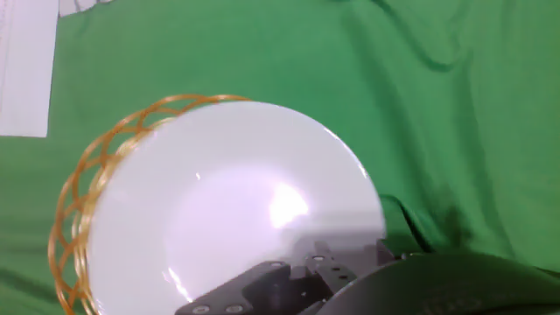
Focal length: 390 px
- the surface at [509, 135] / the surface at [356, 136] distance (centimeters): 14.4
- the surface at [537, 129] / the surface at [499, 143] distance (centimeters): 4.0
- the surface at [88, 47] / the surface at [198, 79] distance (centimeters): 9.8
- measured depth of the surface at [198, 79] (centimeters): 35.0
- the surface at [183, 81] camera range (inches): 13.7
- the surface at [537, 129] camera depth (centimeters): 37.1
